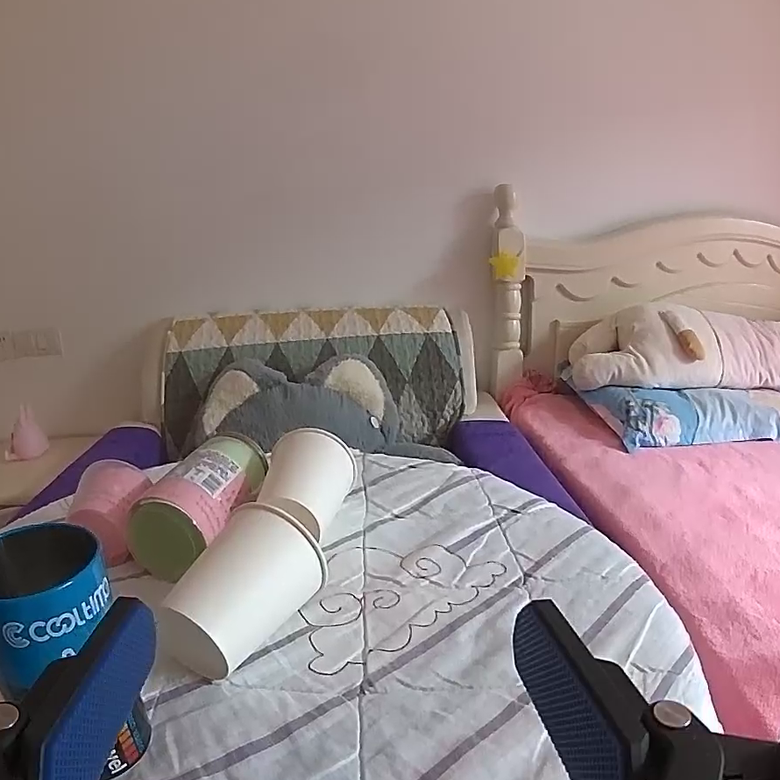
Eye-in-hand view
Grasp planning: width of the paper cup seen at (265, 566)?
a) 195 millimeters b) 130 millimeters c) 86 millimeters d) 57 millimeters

d

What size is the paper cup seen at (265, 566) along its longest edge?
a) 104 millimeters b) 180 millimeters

a

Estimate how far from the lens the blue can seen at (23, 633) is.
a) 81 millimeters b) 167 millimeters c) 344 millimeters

b

